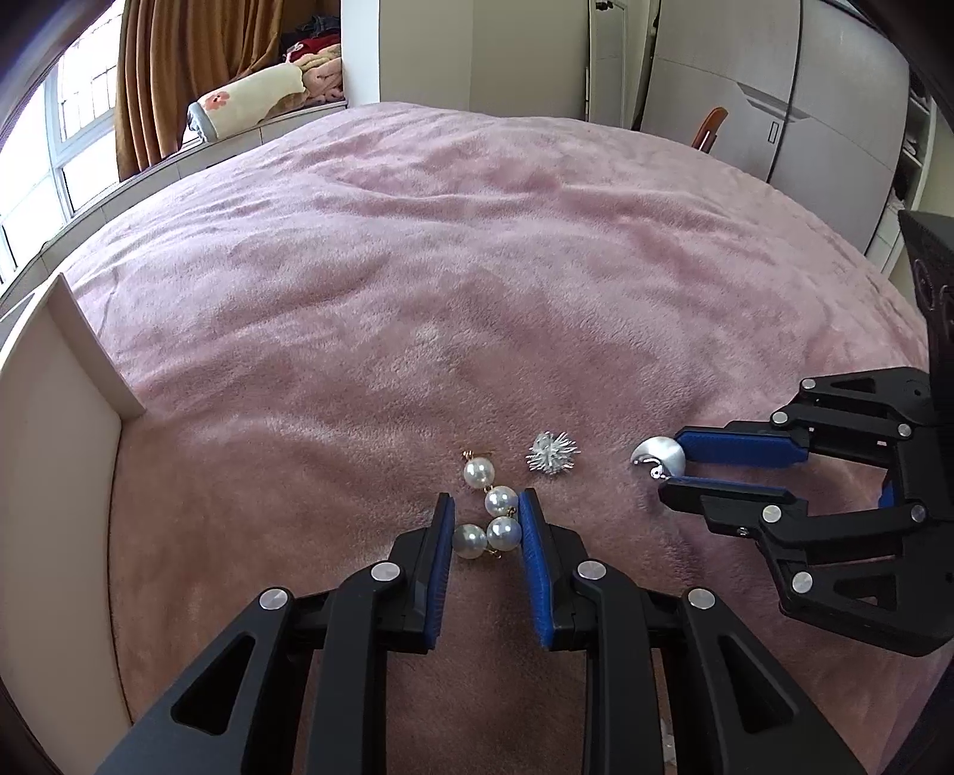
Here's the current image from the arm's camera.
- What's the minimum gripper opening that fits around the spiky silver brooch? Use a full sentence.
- The estimated width of the spiky silver brooch is 1.7 centimetres.
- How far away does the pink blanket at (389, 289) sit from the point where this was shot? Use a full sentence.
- Relative to the camera, the pink blanket sits at a depth of 19.7 centimetres.
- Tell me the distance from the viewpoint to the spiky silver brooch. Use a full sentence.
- The spiky silver brooch is at a depth of 14.5 centimetres.
